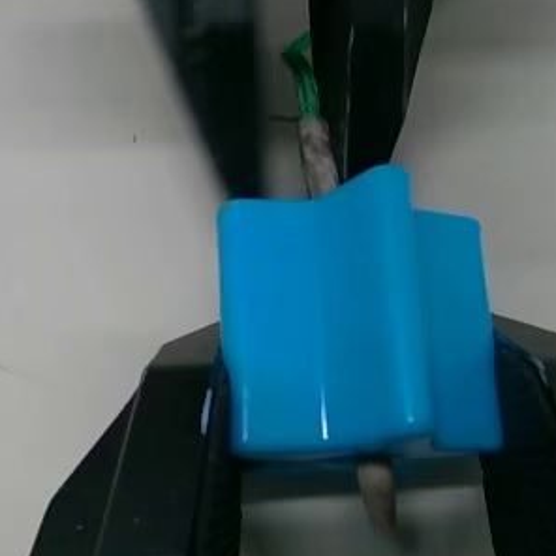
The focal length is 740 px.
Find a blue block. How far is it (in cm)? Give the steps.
Location: (355, 335)
Endpoints: (344, 184), (367, 453)
Span in the image = sqrt((367 - 344)^2 + (453 - 184)^2) = 270 px
Real span: about 2.9 cm
Depth = focal length * real span / span in the image = 740 * 2.9 / 270 = 7.9 cm
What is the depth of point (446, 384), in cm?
7.5
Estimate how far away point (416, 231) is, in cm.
8.0
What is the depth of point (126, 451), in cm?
6.6
